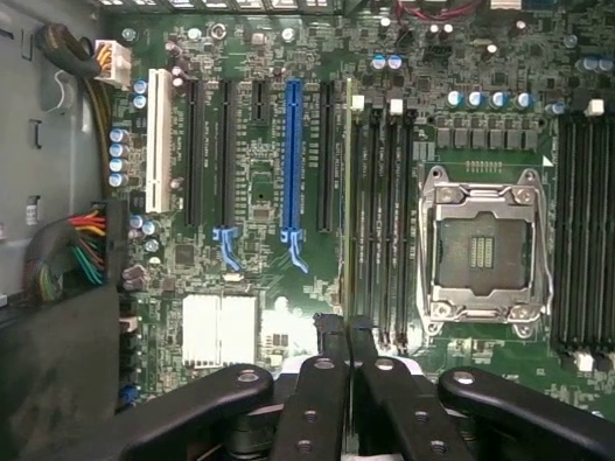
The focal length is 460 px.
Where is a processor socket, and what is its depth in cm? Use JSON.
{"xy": [483, 273], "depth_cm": 27.8}
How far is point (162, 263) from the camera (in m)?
0.289
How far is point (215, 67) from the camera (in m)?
0.285
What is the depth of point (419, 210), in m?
0.276
